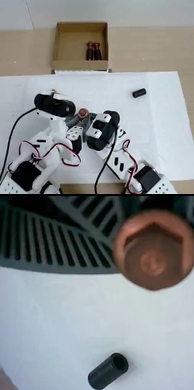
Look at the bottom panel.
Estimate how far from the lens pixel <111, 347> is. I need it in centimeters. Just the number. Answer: 17.8
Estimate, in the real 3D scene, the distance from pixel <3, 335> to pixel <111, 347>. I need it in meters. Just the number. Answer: 0.135
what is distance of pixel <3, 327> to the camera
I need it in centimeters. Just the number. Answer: 22.8
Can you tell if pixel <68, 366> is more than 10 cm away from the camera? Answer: yes
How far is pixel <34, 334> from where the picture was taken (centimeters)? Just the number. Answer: 23.5
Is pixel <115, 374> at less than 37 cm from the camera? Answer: yes
